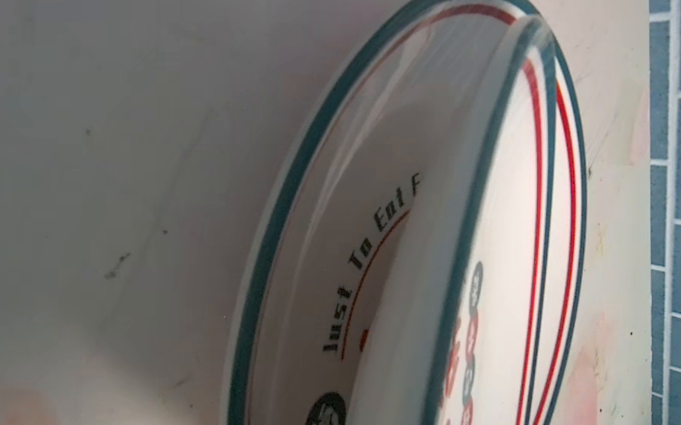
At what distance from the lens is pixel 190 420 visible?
0.380 feet

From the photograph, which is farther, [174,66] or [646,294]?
[646,294]

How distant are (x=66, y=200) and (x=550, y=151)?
166mm

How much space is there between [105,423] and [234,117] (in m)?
0.066

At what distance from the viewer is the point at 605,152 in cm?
32.8

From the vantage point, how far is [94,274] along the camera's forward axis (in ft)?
0.318

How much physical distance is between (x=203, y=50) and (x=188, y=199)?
2.9cm

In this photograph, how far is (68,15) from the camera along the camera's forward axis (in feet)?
0.294

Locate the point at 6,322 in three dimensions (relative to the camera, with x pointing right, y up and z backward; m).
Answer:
(-0.057, -0.018, -0.087)

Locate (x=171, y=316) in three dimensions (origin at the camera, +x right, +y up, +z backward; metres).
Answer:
(-0.037, -0.021, -0.110)

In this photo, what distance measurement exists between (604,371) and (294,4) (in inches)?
15.48

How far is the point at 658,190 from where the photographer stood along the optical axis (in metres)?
0.471

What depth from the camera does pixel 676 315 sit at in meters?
0.544

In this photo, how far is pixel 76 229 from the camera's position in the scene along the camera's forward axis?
0.093m

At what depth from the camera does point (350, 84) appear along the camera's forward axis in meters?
0.126

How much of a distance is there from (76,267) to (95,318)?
0.010 metres

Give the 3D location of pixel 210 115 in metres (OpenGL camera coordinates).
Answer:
(-0.028, 0.019, -0.112)

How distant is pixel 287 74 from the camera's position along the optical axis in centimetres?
12.7

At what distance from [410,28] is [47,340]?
0.353 feet
